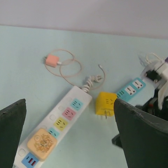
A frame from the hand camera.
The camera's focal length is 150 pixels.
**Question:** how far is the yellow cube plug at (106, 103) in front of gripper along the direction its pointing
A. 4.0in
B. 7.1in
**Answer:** B

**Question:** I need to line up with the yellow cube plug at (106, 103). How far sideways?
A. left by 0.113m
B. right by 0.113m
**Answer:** B

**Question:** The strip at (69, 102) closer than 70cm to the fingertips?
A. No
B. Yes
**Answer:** B

